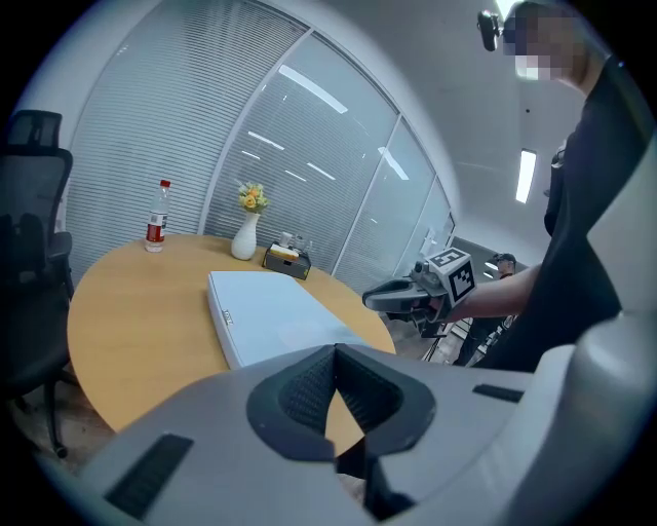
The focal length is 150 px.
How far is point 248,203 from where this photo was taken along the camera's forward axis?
1.649ft

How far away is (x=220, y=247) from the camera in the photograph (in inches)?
25.30

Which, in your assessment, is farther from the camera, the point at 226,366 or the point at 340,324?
the point at 340,324

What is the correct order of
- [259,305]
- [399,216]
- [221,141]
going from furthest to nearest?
1. [399,216]
2. [221,141]
3. [259,305]

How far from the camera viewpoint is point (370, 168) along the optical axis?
1.196 meters

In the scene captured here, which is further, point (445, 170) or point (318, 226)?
point (445, 170)

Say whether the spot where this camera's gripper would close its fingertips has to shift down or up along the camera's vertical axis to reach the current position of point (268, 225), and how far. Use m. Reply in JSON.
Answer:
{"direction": "up", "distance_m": 0.315}

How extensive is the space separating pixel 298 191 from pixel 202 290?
87.1cm

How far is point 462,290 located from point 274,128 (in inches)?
45.29

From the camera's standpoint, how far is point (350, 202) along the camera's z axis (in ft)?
4.074

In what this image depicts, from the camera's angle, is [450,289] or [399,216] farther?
[399,216]

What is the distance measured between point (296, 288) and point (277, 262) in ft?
0.799

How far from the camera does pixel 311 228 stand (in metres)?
1.159

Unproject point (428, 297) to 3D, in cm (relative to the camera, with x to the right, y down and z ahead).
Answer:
(16.0, 5.3, 22.4)

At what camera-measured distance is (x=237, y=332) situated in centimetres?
21.0

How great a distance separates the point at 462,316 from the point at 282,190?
3.509 ft

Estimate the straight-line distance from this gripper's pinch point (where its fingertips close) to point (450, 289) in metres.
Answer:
0.205

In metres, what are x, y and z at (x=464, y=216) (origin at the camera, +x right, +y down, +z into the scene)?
(3.308, -1.191, 2.997)

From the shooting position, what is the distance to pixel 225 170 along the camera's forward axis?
0.700m

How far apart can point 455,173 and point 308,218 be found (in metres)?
2.964

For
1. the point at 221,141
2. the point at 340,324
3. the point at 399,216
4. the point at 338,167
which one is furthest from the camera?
the point at 399,216

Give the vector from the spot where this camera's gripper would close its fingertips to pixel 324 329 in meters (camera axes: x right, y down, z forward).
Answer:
(-0.019, 0.085, 0.206)

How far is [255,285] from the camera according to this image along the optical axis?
36.5cm

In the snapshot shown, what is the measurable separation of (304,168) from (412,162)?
1307mm

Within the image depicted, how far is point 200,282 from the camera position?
0.354 m

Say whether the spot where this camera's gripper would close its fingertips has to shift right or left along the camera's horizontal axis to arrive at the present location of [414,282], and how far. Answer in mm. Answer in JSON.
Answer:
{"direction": "right", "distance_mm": 152}

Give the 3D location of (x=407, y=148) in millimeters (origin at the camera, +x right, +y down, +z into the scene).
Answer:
(819, -1237, 1313)
